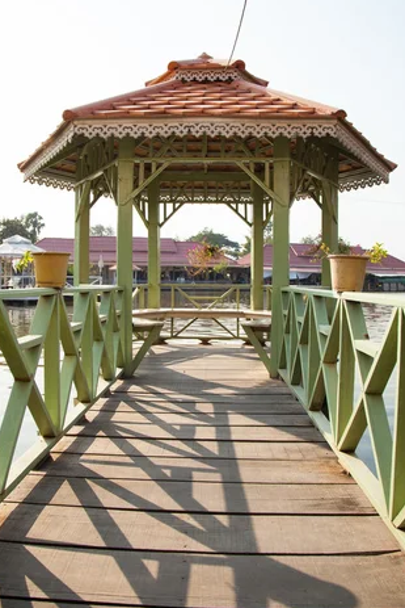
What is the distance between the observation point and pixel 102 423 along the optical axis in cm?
455

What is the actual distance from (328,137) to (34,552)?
5.90 meters

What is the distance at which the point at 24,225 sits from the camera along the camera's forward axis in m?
61.6

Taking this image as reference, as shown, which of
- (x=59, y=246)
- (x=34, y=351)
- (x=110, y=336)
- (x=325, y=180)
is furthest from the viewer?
(x=59, y=246)

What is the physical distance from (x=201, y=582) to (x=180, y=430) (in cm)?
220

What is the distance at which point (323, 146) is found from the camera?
734 cm

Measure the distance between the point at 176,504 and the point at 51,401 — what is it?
125cm

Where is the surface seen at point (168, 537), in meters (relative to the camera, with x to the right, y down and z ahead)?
(-0.16, 1.07, 2.57)

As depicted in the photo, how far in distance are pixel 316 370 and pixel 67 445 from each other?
204cm

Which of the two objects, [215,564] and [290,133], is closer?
[215,564]

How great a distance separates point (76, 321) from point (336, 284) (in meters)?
2.07

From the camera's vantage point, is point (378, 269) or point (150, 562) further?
point (378, 269)

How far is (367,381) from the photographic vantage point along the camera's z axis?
9.02ft

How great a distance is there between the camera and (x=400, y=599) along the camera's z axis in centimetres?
206

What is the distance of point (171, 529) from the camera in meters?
2.65

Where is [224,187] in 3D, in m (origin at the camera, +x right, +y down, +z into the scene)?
(0.42, -2.20, 10.48)

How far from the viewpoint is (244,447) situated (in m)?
3.97

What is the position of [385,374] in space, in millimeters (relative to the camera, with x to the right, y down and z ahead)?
(869, 335, 2669)

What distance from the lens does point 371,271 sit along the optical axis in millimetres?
49478

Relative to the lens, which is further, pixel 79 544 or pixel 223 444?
pixel 223 444

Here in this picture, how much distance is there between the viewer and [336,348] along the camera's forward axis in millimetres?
3835

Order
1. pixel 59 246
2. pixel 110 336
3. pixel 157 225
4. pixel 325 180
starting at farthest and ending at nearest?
pixel 59 246 → pixel 157 225 → pixel 325 180 → pixel 110 336

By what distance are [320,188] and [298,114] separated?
248cm
